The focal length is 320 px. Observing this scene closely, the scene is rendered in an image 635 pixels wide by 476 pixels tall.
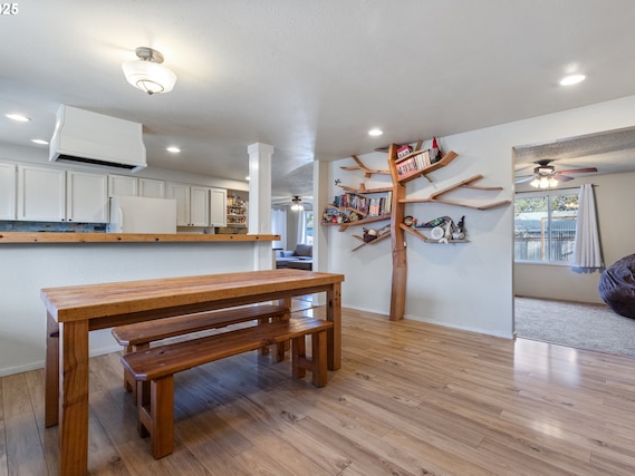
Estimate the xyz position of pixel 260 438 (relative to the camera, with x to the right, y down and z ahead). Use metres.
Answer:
(-0.29, 1.03, 1.64)

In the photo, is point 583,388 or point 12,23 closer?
point 12,23

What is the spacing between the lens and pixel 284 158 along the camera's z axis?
4.84 metres

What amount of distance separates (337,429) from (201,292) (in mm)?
1028

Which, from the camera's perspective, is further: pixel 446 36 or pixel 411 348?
pixel 411 348

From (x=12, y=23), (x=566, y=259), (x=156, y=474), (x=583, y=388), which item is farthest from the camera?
(x=566, y=259)

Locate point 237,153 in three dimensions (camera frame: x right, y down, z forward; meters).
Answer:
(-1.14, -1.21, 4.55)

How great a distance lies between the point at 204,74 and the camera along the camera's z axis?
2362mm

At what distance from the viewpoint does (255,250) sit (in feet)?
12.3

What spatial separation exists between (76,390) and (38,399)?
43.5 inches

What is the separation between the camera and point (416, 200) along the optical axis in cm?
386

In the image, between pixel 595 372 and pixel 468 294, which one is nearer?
pixel 595 372

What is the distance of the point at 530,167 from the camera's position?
4.77m

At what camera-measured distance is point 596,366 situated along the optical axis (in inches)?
101

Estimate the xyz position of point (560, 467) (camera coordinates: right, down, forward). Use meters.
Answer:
(1.09, 1.03, 1.40)

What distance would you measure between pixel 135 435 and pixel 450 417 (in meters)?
1.72

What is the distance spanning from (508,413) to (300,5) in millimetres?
2557

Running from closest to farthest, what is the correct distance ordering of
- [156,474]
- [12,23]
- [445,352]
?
[156,474]
[12,23]
[445,352]

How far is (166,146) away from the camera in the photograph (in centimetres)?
427

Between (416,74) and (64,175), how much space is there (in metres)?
4.73

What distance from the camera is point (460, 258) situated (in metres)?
3.64

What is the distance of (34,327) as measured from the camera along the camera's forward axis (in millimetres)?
2545

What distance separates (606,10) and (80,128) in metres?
3.98
